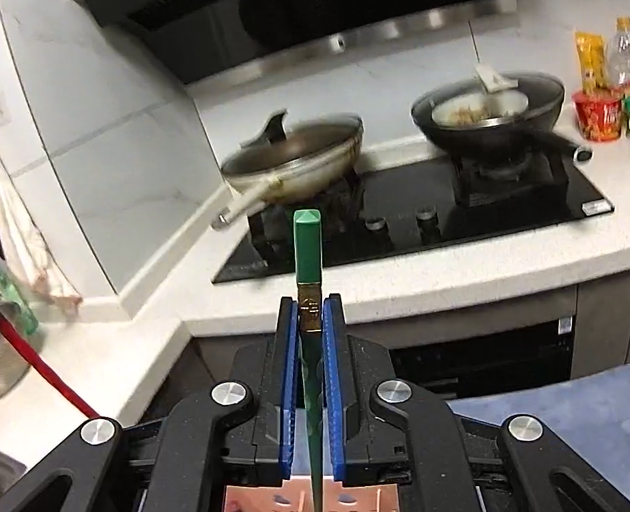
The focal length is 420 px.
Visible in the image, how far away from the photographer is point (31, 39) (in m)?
0.589

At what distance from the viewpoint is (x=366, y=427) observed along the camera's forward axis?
0.247ft

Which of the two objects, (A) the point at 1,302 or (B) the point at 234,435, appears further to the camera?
(A) the point at 1,302

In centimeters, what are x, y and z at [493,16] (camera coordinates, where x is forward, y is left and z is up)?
(85.7, -44.9, 57.8)

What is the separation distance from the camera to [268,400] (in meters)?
0.081

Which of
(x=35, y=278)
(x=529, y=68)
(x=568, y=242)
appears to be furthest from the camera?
(x=529, y=68)

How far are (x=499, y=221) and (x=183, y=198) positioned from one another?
0.756 metres

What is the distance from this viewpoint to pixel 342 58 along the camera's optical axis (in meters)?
0.999

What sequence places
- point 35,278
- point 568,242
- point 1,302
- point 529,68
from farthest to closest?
1. point 529,68
2. point 1,302
3. point 35,278
4. point 568,242

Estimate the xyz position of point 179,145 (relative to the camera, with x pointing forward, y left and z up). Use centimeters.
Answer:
(105.2, 36.0, 28.8)

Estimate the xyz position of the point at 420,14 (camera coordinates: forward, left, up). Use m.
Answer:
(0.843, -0.247, 0.551)

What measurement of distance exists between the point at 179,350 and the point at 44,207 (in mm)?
385

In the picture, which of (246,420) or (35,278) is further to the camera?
(35,278)

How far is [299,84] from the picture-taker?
105.8cm

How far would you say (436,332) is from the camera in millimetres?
658

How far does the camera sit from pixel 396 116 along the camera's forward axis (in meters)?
1.053

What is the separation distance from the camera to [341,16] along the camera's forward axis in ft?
2.823

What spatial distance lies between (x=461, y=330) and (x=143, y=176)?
74.1 centimetres

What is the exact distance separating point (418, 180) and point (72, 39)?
0.831 metres

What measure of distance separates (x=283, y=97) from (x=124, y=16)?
0.487 metres

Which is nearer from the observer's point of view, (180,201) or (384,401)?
(384,401)

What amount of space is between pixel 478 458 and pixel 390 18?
99.4 centimetres

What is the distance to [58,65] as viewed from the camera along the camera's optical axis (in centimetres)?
65.9
